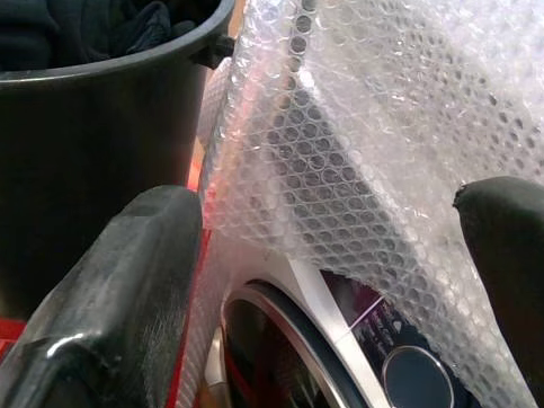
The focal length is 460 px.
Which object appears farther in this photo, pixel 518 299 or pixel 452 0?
pixel 452 0

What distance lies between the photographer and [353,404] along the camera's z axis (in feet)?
1.090

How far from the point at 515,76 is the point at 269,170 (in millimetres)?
154

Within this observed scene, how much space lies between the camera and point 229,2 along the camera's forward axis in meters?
0.316

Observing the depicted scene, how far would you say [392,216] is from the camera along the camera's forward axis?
237mm

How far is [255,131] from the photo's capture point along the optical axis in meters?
0.273

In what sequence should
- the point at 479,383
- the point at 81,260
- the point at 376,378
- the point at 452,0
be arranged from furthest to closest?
the point at 376,378 → the point at 479,383 → the point at 452,0 → the point at 81,260

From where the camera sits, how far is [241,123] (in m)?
0.273

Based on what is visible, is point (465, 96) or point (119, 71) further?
point (119, 71)

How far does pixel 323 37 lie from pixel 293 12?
19 millimetres

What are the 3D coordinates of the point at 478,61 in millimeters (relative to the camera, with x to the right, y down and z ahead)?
(78, -54, 168)

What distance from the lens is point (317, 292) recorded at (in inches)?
12.62

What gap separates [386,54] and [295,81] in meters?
0.055

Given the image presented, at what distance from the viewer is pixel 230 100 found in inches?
10.55

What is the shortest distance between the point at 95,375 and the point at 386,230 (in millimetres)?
204

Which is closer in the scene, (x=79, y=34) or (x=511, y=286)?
(x=511, y=286)

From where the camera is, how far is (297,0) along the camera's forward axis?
216 millimetres

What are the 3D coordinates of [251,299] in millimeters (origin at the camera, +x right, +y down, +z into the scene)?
(-19, 89, 429)

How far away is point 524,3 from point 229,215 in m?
0.230

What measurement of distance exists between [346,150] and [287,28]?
6.9cm

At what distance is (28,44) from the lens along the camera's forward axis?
0.801ft

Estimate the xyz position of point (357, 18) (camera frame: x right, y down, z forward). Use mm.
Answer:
(39, -85, 205)

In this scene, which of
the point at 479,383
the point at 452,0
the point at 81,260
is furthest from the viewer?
the point at 479,383
